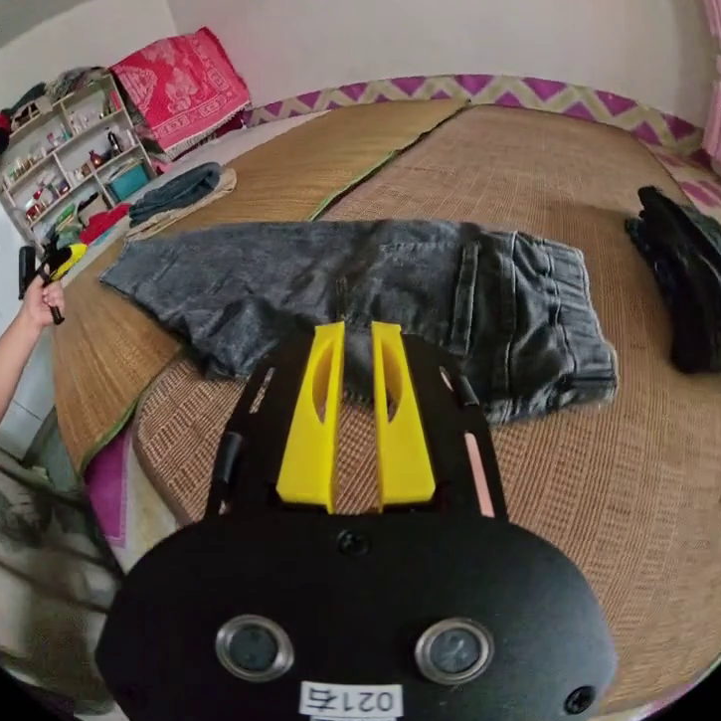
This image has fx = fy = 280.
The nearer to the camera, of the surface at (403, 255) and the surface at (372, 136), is the surface at (403, 255).
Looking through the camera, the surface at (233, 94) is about 142.4 centimeters away.
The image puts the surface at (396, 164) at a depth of 57.2 centimeters.
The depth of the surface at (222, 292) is 38.4 centimeters.
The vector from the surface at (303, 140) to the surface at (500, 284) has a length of 108.4 centimeters.
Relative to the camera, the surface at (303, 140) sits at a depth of 89.4 centimeters.
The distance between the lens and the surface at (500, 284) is 26.2 centimeters.
